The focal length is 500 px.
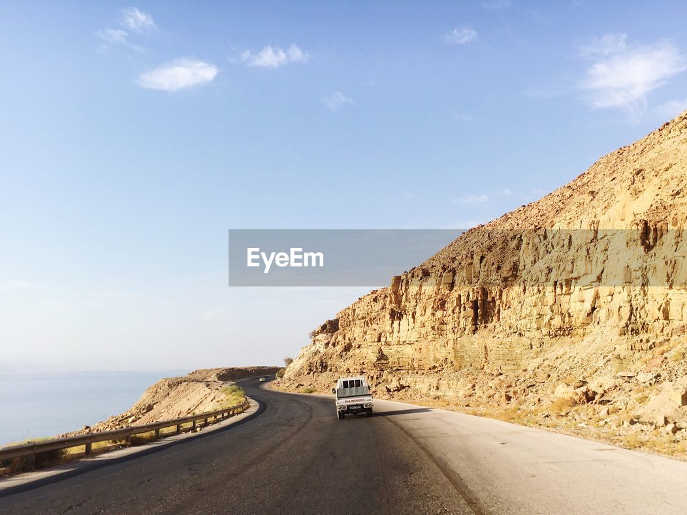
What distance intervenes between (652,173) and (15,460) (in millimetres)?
35571

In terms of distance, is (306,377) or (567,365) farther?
(306,377)

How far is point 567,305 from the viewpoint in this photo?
3522 cm

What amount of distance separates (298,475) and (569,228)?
3467cm

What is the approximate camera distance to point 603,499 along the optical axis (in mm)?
7744

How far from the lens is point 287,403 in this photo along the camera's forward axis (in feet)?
138

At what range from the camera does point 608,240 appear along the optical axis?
32.5m

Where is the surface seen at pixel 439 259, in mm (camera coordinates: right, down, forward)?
(12500, 261, 64244)

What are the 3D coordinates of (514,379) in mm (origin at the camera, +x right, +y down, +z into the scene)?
(12198, 8713, 35055)

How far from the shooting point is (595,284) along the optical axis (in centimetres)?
3246

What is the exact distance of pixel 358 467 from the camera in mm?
11416

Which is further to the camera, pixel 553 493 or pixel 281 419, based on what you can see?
pixel 281 419

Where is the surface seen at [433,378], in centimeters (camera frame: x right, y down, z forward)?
(854, 1138, 4645)

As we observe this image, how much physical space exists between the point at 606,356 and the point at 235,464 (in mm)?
23075

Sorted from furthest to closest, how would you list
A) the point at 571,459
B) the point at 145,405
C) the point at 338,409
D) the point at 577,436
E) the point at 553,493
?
1. the point at 145,405
2. the point at 338,409
3. the point at 577,436
4. the point at 571,459
5. the point at 553,493

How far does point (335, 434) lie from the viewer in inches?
757

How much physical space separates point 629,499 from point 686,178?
27430 mm

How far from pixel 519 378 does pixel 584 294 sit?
7.37 metres

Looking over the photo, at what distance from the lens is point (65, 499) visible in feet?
29.0

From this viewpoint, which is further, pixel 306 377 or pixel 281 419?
pixel 306 377

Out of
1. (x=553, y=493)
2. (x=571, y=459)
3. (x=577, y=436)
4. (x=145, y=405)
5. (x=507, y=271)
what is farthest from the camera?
(x=145, y=405)

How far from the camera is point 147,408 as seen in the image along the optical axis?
2740 inches

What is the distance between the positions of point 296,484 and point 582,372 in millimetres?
23662
